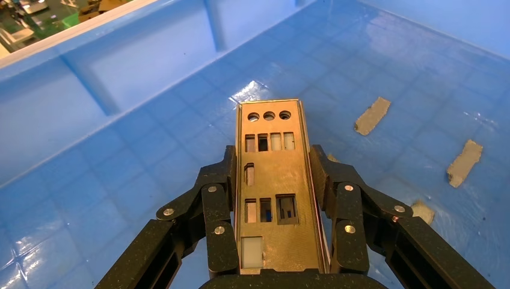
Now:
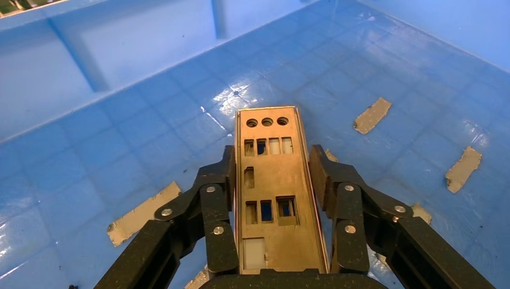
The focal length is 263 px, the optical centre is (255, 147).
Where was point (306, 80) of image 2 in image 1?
[305, 85]
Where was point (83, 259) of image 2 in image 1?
hidden
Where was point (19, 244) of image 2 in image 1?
[54, 264]
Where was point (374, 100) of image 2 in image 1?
[374, 100]
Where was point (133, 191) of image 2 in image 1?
[150, 208]
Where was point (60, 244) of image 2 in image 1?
[90, 262]
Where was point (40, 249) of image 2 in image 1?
[73, 267]
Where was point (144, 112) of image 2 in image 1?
[153, 131]
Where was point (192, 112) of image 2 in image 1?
[199, 127]
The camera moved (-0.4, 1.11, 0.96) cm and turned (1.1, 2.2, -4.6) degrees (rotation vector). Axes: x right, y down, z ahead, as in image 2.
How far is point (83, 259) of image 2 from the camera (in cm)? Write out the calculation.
Match in image 1: hidden, so can't triangulate
Depth ≈ 14.6 cm
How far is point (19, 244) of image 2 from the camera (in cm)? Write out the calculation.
Match in image 1: (54, 264)
Lens distortion: small
With the camera's turn undone = (54, 264) rotated by (-1.1, -2.2, 4.6) degrees = (26, 256)
Disparity in y = 256 - 244 = 12 px
Pixels from centre = 256 - 147 = 109 px
Depth = (focal length · move down - pixels from centre · move ahead) / disparity = (263 · 1.11 - 109 · 0.96) / 12 = (291.93 - 104.64) / 12 = 187.29 / 12 = 15.6 cm
